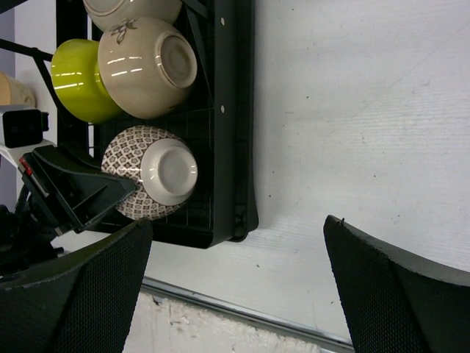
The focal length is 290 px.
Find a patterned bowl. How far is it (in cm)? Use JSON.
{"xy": [147, 154], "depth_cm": 29.8}
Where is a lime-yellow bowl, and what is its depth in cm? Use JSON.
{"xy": [77, 82], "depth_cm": 34.9}
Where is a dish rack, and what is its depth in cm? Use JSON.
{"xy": [214, 120], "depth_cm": 30.2}
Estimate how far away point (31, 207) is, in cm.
33.0
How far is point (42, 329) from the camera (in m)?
0.068
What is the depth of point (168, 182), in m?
0.303
